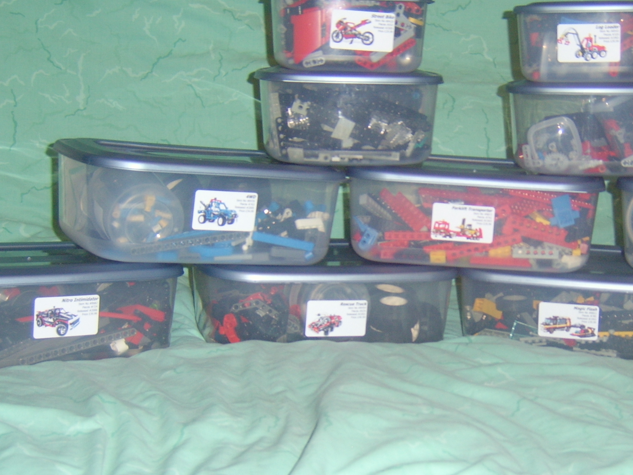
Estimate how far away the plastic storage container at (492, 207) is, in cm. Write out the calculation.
Opposite edges: (350, 206), (594, 220)
Physical span ≈ 27.3 cm
Apparent span = sqrt((594 - 350)^2 + (220 - 206)^2) = 244 px
Focal length ≈ 950 px
Depth = focal length * physical span / apparent span = 950 * 27.3 / 244 = 106.3 cm
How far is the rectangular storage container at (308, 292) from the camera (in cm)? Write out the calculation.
Opposite edges: (194, 291), (449, 291)
Physical span ≈ 28.5 cm
Apparent span = 449 - 194 = 255 px
Depth = focal length * physical span / apparent span = 950 * 28.5 / 255 = 106.2 cm
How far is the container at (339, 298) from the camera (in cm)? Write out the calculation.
Opposite edges: (194, 291), (450, 291)
Physical span ≈ 28.6 cm
Apparent span = 450 - 194 = 256 px
Depth = focal length * physical span / apparent span = 950 * 28.6 / 256 = 106.1 cm
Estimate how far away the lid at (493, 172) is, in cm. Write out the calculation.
Opposite edges: (350, 167), (604, 183)
Physical span ≈ 28.0 cm
Apparent span = sqrt((604 - 350)^2 + (183 - 167)^2) = 255 px
Depth = focal length * physical span / apparent span = 950 * 28.0 / 255 = 104.3 cm
